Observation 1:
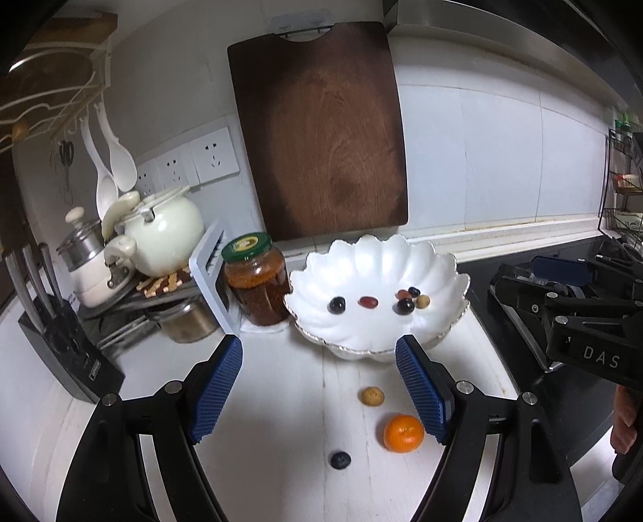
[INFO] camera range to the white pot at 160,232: 32.4 centimetres.
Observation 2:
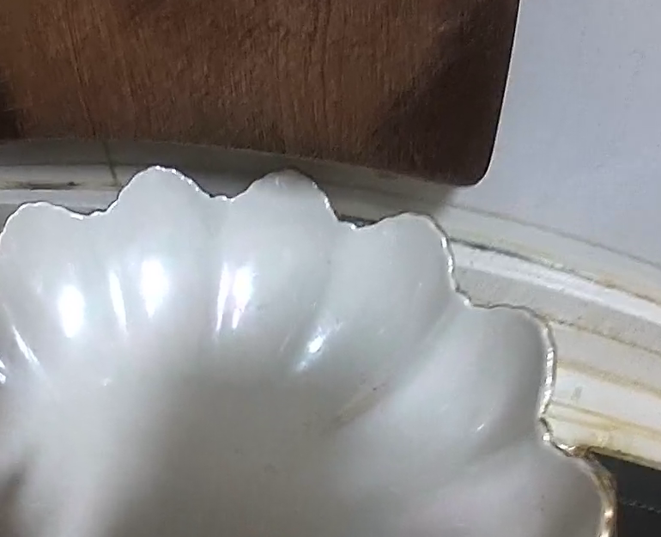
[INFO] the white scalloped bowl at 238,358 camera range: 22.9 centimetres.
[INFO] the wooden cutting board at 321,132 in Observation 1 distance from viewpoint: 35.8 centimetres.
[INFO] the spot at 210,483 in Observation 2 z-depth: 18.9 centimetres.
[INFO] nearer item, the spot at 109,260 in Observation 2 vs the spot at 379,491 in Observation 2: The spot at 379,491 in Observation 2.
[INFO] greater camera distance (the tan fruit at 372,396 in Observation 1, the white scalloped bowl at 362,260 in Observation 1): The white scalloped bowl.
